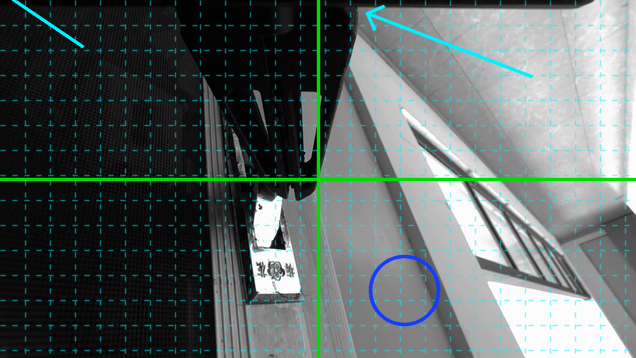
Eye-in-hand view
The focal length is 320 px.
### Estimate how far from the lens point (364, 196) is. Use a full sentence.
Seen from the camera, point (364, 196) lies at a depth of 69 cm.

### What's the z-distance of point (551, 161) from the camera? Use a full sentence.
The image puts point (551, 161) at a depth of 335 cm.

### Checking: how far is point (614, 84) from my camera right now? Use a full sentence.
Relative to the camera, point (614, 84) sits at a depth of 251 cm.

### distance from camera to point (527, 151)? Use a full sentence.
The estimated depth of point (527, 151) from the camera is 305 cm.

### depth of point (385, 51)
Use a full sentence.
The camera sees point (385, 51) at a depth of 173 cm.

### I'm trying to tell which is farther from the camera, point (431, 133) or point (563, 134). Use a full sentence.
Between point (431, 133) and point (563, 134), the one lying at greater depth is point (563, 134).

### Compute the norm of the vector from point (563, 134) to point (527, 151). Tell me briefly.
Straight-line distance, point (563, 134) to point (527, 151): 33 cm.

